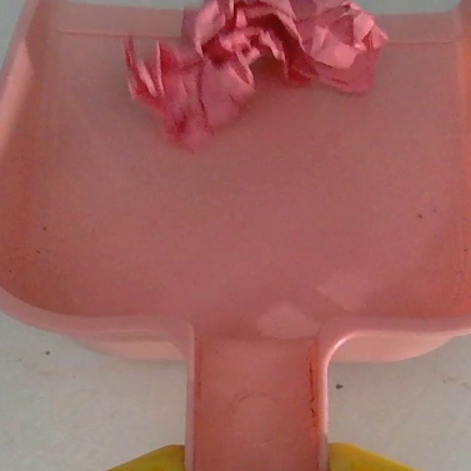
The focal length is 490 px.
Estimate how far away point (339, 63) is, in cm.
15.5
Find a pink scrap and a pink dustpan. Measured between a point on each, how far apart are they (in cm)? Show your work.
Pink scrap: pixel (196, 83), depth ≈ 15.2 cm
Pink dustpan: pixel (377, 226), depth ≈ 14.4 cm
Difference in the image plane ≈ 7.1 cm
Depth difference = 15.2 − 14.4 = 0.8 cm
Total distance = √(difference in the image plane² + depth difference²) = √(7.1² + 0.8²) = 7.1 cm
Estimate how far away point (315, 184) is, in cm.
14.8
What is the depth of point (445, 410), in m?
0.139
